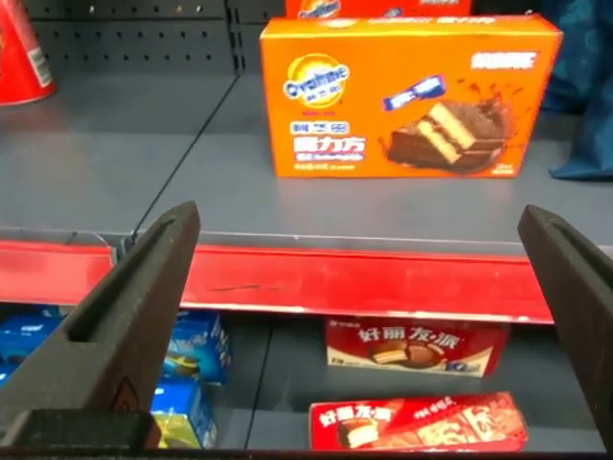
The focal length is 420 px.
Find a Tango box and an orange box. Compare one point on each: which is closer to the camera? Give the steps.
Tango box: pixel (401, 344), depth ≈ 61.9 cm
Orange box: pixel (404, 95), depth ≈ 27.4 cm
Compare the depths: 27.4 < 61.9
Closer to the camera: orange box
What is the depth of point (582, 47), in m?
0.353
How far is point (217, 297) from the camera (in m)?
0.266
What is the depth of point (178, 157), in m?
0.346
